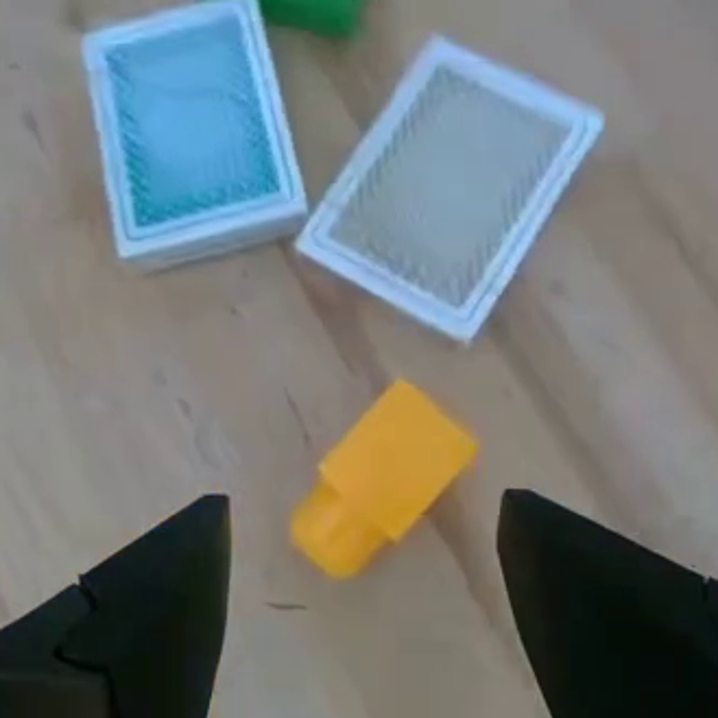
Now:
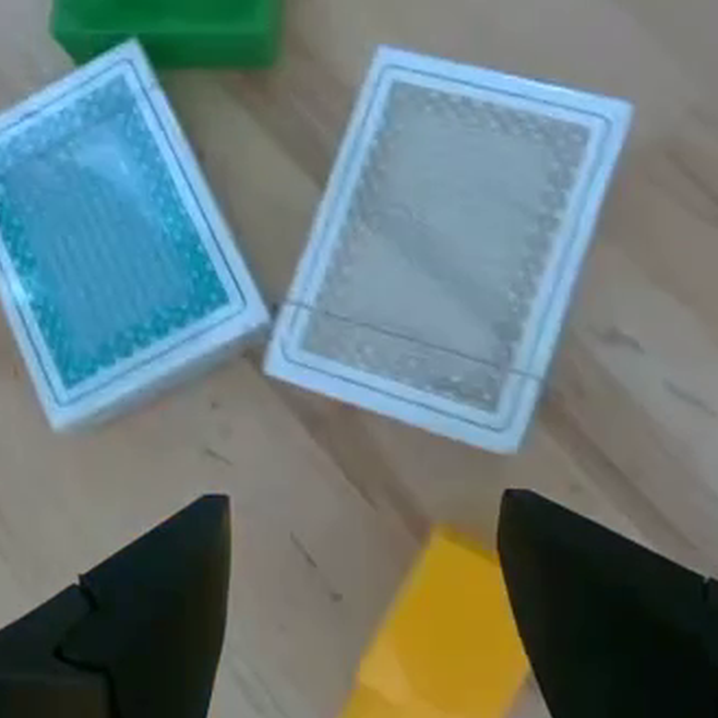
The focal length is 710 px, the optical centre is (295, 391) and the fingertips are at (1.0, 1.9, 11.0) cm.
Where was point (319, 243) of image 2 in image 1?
[358, 164]
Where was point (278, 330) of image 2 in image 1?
[312, 219]
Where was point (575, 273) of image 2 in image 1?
[540, 224]
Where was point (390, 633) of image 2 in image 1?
[346, 449]
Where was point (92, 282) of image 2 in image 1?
[178, 154]
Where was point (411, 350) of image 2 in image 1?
[409, 253]
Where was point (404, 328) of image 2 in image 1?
[407, 237]
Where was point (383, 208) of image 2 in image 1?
[409, 151]
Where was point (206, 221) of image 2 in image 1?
[276, 130]
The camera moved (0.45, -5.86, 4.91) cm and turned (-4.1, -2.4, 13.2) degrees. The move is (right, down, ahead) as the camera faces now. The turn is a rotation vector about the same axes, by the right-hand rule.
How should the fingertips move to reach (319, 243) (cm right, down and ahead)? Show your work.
Match in image 1: (358, 164)
Lens distortion: small
Without the rotation = (358, 164) rotated by (4.1, 2.4, -13.2) degrees = (329, 94)
Parallax in y = 94 − 243 = -149 px
Pixels from centre = 94 − 391 = -297 px
Depth = (focal length × move down − pixels from centre × move ahead) ÷ parallax = (710 × (-5.86) − (-297) × 4.91) ÷ (-149) = (-4160.6 − (-1458.27)) ÷ (-149) = -2702.33 ÷ (-149) = 18.1 cm
Right of the camera = (x − centre x) × depth ÷ focal length = (319 − 295) × 18.1 ÷ 710 = 0.6 cm
Down from the camera = (y − centre y) × depth ÷ focal length = (243 − 391) × 18.1 ÷ 710 = -3.8 cm
Offset = (right, down, depth) − fingertips = (0.6, -3.8, 18.1) − (1.0, 1.9, 11.0) = (-0.4, -5.7, 7.1) cm
Between the fingers? no
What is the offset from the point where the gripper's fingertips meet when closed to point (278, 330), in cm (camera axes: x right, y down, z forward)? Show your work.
Match in image 1: (312, 219)
Lens distortion: small
Without the rotation = (312, 219) rotated by (4.1, 2.4, -13.2) degrees = (296, 162)
Parallax in y = 162 − 330 = -168 px
Pixels from centre = 162 − 391 = -229 px
Depth = (focal length × move down − pixels from centre × move ahead) ÷ parallax = (710 × (-5.86) − (-229) × 4.91) ÷ (-168) = (-4160.6 − (-1124.39)) ÷ (-168) = -3036.21 ÷ (-168) = 18.1 cm
Right of the camera = (x − centre x) × depth ÷ focal length = (278 − 295) × 18.1 ÷ 710 = -0.4 cm
Down from the camera = (y − centre y) × depth ÷ focal length = (330 − 391) × 18.1 ÷ 710 = -1.6 cm
Offset = (right, down, depth) − fingertips = (-0.4, -1.6, 18.1) − (1.0, 1.9, 11.0) = (-1.4, -3.5, 7.1) cm
Between the fingers? no
